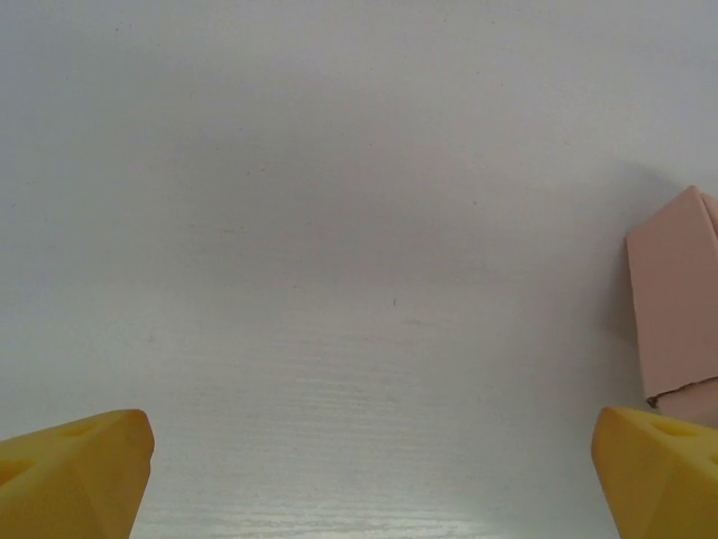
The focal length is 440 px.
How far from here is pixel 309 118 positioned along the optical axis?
0.203 metres

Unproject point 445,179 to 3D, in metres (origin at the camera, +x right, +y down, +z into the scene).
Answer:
(0.044, -0.044, 0.214)

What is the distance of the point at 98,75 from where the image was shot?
0.185 meters

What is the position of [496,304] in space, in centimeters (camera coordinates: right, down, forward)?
(6.8, 1.7, 21.3)

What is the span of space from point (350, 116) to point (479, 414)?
152mm

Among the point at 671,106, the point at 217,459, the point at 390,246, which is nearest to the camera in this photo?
the point at 217,459

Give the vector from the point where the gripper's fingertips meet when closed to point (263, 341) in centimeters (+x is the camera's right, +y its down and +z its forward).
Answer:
(-4.1, -0.4, 9.5)

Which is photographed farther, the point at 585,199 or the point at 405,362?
the point at 585,199

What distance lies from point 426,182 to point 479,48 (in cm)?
7.9

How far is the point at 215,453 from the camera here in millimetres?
179

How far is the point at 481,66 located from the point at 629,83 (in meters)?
0.091

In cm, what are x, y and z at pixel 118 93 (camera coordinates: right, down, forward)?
(-10.1, -7.5, 18.6)

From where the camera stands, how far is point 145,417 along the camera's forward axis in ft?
0.301

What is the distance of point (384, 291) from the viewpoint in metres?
0.201

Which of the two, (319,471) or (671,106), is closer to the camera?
(319,471)

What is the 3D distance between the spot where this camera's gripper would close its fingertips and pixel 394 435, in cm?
11.1

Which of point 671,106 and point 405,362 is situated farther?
point 671,106

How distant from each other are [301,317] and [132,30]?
145 millimetres

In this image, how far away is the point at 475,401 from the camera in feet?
0.673

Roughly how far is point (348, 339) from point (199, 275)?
7.0 centimetres

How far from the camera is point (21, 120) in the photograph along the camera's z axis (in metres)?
0.177

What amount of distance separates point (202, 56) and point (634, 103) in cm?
22.9

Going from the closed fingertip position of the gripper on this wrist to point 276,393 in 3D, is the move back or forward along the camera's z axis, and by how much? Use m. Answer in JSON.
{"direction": "forward", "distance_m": 0.094}

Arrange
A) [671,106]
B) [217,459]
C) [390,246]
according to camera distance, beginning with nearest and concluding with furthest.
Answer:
[217,459]
[390,246]
[671,106]

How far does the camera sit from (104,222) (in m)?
0.180

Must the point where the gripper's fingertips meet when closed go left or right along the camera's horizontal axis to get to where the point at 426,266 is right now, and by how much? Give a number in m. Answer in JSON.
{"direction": "right", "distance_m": 0.032}

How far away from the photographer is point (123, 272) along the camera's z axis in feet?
0.588
